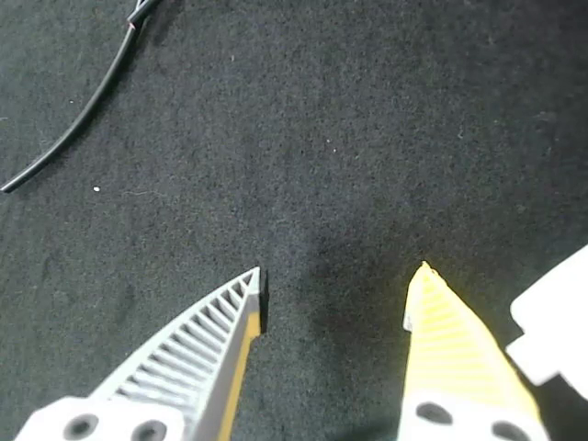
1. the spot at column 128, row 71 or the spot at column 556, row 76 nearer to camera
spot at column 556, row 76
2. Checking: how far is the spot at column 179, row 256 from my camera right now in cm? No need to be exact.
16
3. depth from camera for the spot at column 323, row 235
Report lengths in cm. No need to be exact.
14
